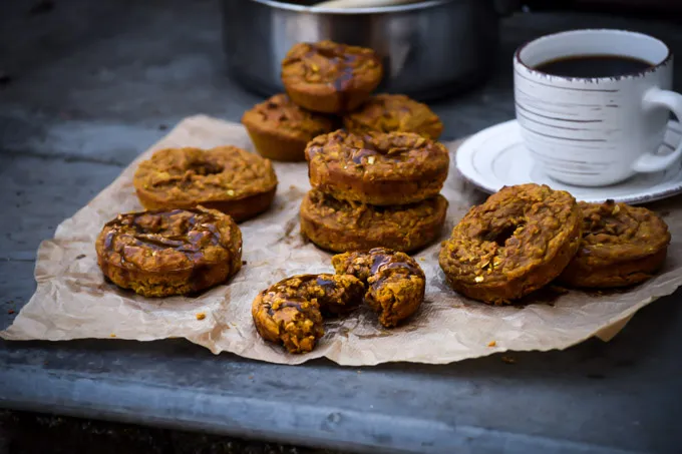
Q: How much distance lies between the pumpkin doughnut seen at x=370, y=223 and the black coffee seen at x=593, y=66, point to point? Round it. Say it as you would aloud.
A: seventeen centimetres
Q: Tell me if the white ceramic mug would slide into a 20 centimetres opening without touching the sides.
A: yep
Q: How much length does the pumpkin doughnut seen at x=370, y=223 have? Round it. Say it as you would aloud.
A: eight centimetres
